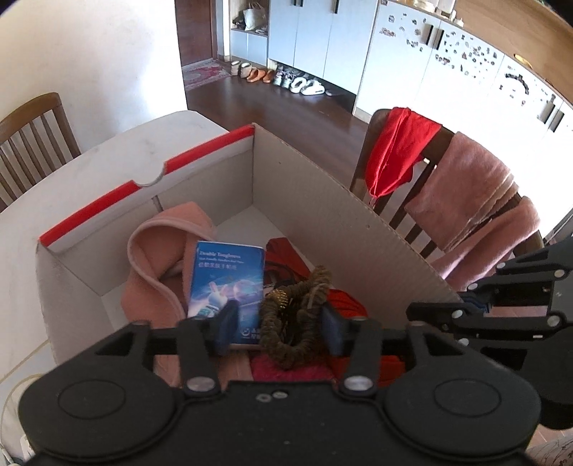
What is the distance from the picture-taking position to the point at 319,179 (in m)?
0.187

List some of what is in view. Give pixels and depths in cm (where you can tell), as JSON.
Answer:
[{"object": "blue printed packet", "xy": [226, 283], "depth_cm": 17.5}, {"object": "brown fuzzy coiled band", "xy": [297, 308]}, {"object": "shared cardboard box", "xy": [322, 201], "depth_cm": 19.8}]

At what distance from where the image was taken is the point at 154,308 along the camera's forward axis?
192mm

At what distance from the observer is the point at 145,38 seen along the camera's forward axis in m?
0.695

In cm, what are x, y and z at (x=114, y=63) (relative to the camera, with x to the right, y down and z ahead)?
(-63.8, -69.0, 68.4)

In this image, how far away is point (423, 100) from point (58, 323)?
181.1 centimetres

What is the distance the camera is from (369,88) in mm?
1538

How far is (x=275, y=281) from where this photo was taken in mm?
223

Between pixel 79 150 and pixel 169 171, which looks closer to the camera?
pixel 169 171

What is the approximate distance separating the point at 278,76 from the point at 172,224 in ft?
7.487

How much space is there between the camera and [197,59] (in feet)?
7.366

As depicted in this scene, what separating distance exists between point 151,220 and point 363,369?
6.86 inches

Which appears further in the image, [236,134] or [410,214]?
[410,214]

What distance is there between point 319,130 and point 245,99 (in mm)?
675

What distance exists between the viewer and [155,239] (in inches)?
7.77

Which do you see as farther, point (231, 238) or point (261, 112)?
point (261, 112)

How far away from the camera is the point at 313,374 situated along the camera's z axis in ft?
0.446

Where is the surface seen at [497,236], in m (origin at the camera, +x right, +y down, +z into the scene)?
(0.362, -0.014, 0.341)
